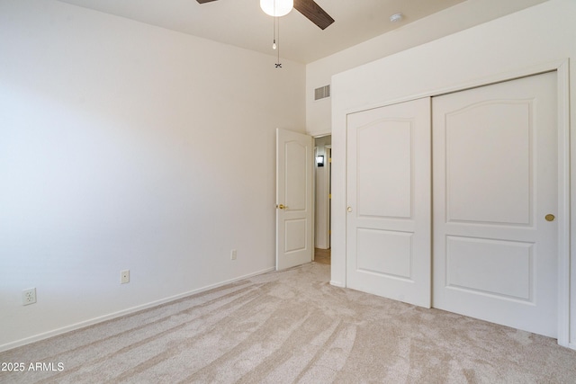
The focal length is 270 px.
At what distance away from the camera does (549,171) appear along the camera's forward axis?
208 centimetres

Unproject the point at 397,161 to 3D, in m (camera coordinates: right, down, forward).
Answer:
(1.17, -0.33, 2.84)

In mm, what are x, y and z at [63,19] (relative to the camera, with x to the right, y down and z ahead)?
(-1933, -1487, 2289)

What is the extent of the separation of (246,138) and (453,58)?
2434 millimetres

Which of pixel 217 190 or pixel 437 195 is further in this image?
pixel 217 190

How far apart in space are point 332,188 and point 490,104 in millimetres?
1726

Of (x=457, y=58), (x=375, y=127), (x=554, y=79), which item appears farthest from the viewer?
(x=375, y=127)

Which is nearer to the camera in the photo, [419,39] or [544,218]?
[544,218]

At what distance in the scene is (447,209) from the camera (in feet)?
8.41

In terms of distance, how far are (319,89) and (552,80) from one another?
9.24 ft

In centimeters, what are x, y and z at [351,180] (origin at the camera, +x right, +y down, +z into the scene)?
(75, -14, 314)

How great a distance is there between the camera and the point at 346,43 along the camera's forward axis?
3.76 metres

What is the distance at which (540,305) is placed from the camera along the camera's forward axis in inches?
82.8

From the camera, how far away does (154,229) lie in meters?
2.78

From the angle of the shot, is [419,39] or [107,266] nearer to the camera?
[107,266]

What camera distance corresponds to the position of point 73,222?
2.32 meters

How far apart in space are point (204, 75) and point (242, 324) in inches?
108

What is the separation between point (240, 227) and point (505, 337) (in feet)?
9.26

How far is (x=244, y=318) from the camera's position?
7.94 ft

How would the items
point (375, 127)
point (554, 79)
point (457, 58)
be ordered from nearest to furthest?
point (554, 79) < point (457, 58) < point (375, 127)

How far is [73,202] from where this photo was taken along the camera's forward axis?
2318 millimetres

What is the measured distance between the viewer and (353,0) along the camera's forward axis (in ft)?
9.10

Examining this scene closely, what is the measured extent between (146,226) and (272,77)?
2666mm
